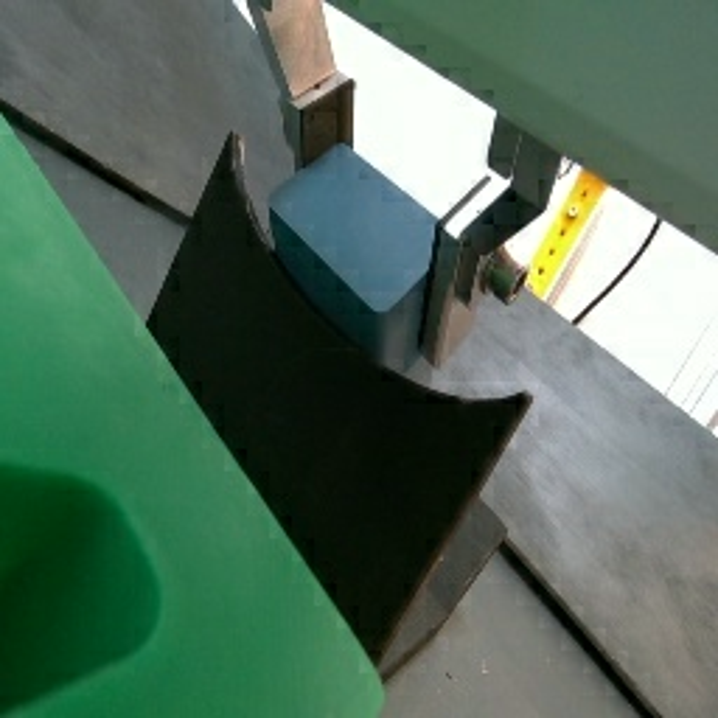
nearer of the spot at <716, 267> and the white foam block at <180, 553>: no white foam block visible
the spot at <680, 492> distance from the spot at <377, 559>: 32.9 centimeters
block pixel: <343, 248>
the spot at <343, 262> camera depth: 11.6 centimeters
